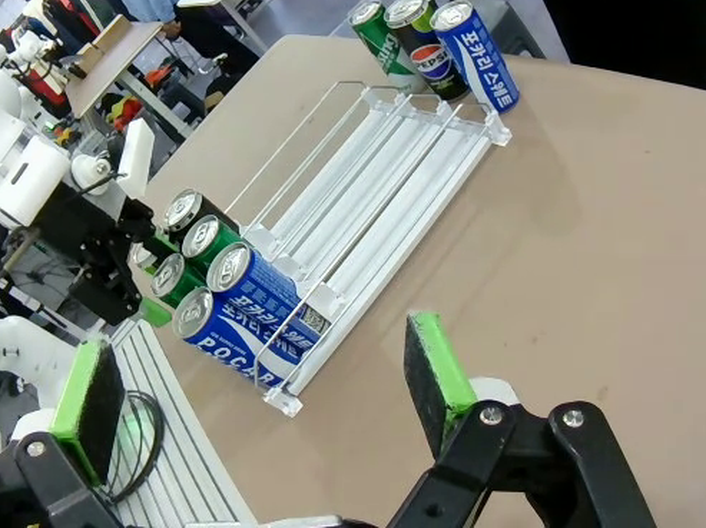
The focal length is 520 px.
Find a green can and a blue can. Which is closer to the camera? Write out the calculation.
Green can: pixel (370, 23), depth ≈ 62.5 cm
Blue can: pixel (458, 26), depth ≈ 49.8 cm
Compare the depths: 49.8 < 62.5
Closer: blue can
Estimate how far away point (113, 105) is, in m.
3.43
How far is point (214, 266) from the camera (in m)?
0.47
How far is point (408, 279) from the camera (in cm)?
50.8
